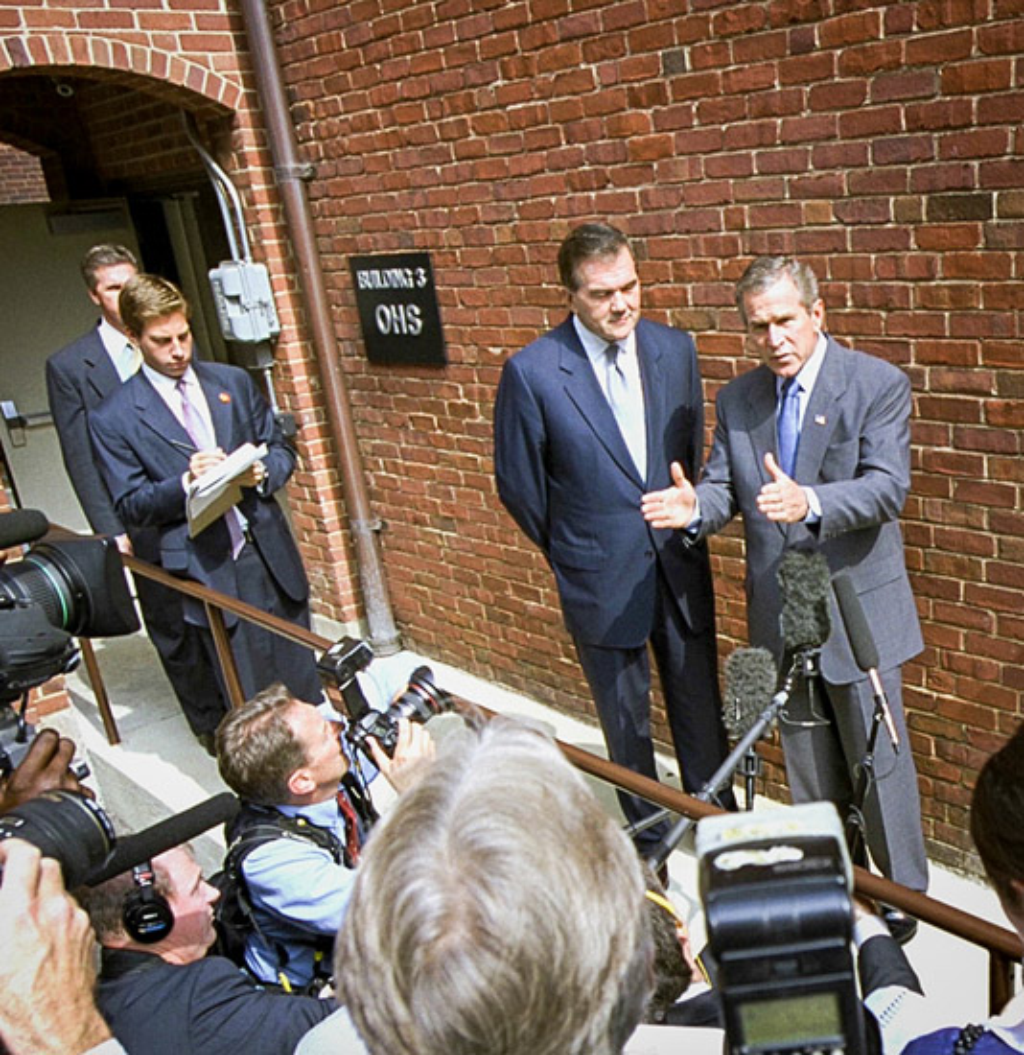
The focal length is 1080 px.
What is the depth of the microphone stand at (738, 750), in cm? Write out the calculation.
Opposite edges: (801, 662), (655, 873)
True size parallel to the image plane ≈ 45.8 cm
Size in the image = √((801 - 655)² + (873 - 662)²) = 257 px
Distance = focal length × true size / size in the image = 1080 × 45.8 / 257 = 192.5 cm
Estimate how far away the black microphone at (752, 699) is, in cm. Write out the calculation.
Opposite edges: (738, 647), (738, 741)
True size parallel to the image plane ≈ 18.0 cm
Size in the image = 741 - 647 = 94 px
Distance = focal length × true size / size in the image = 1080 × 18.0 / 94 = 206.8 cm
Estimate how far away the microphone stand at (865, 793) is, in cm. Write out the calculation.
Opposite edges: (874, 696), (857, 865)
True size parallel to the image plane ≈ 34.9 cm
Size in the image = √((874 - 857)² + (865 - 696)²) = 170 px
Distance = focal length × true size / size in the image = 1080 × 34.9 / 170 = 221.7 cm
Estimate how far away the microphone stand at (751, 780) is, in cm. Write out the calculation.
Opposite edges: (752, 749), (749, 811)
True size parallel to the image plane ≈ 11.8 cm
Size in the image = √((752 - 749)² + (811 - 749)²) = 62 px
Distance = focal length × true size / size in the image = 1080 × 11.8 / 62 = 205.5 cm
